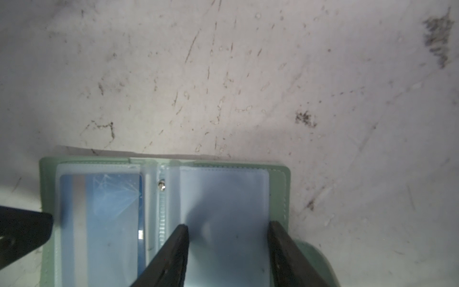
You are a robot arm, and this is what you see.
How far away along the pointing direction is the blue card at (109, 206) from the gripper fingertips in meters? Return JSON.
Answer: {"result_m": 0.016}
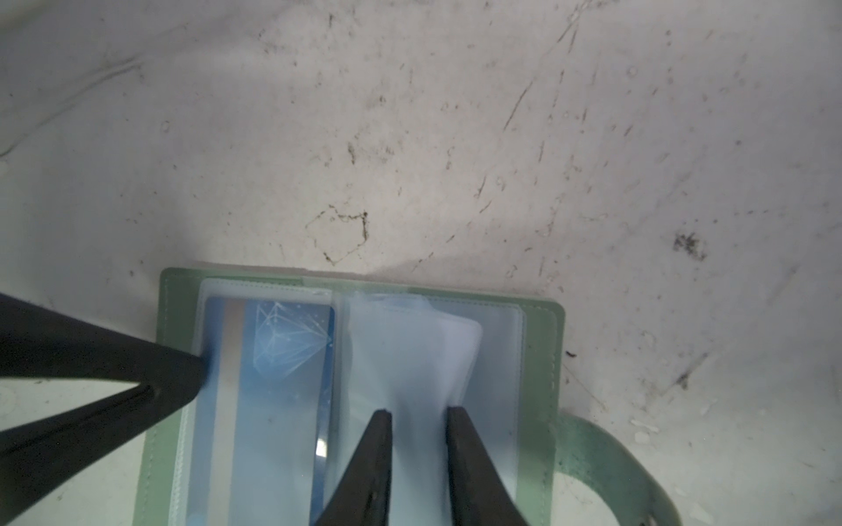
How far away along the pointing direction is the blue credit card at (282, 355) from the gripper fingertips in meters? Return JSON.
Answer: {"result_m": 0.027}
